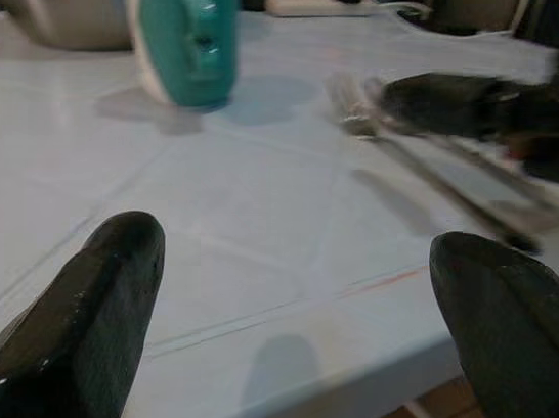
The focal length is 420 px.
From where this photo was taken, how far away is the spot at pixel (410, 368)? No need to be exact. Reply in plain English. The depth of the spot at pixel (410, 368) is 16 centimeters.
Which has the larger distance to the camera, the spot at pixel (61, 223) or the spot at pixel (228, 139)? Reply in plain English. Measured from the camera, the farther of the spot at pixel (61, 223) and the spot at pixel (228, 139) is the spot at pixel (228, 139).
depth from camera for the spot at pixel (247, 248)
No need to be exact. Reply in plain English. The distance between the lens and the spot at pixel (247, 248) is 20 centimeters.
I want to know how far the spot at pixel (252, 191) is from the camera. No need to be exact. Reply in plain English. The range from the camera to the spot at pixel (252, 191) is 24 centimeters.
camera to the spot at pixel (9, 204) distance pls
No need to be exact. Reply in plain English. The depth of the spot at pixel (9, 204) is 21 centimeters.
Give the depth of the spot at pixel (504, 84) relative to the camera. No need to be exact. Reply in plain English. The camera is separated from the spot at pixel (504, 84) by 18 centimeters.
How far is the spot at pixel (247, 248) to the spot at pixel (61, 223)? No need to be exact. Reply in plain English. Measured point to point, the spot at pixel (247, 248) and the spot at pixel (61, 223) are 9 centimeters apart.
If I drew a straight line from the spot at pixel (252, 191) to the spot at pixel (228, 139), how long would it be? No need to be exact. Reply in plain English. The distance from the spot at pixel (252, 191) to the spot at pixel (228, 139) is 7 centimeters.
